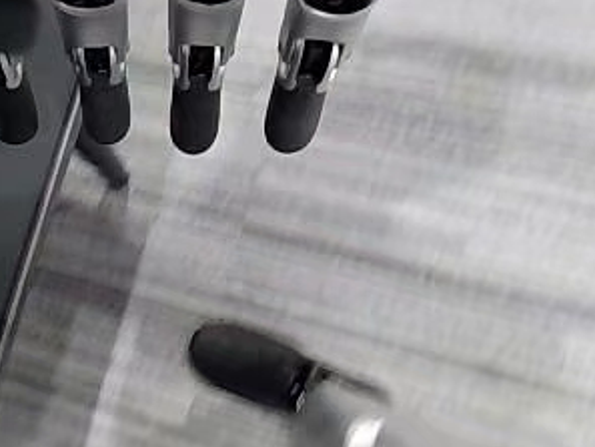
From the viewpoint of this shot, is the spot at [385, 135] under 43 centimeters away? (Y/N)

N

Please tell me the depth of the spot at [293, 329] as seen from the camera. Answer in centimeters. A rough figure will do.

~59 centimeters

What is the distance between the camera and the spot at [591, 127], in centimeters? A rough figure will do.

~64 centimeters

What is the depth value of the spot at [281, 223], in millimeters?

~612 millimeters

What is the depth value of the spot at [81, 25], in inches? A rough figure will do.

~5 inches

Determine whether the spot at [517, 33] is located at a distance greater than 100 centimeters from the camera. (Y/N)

N

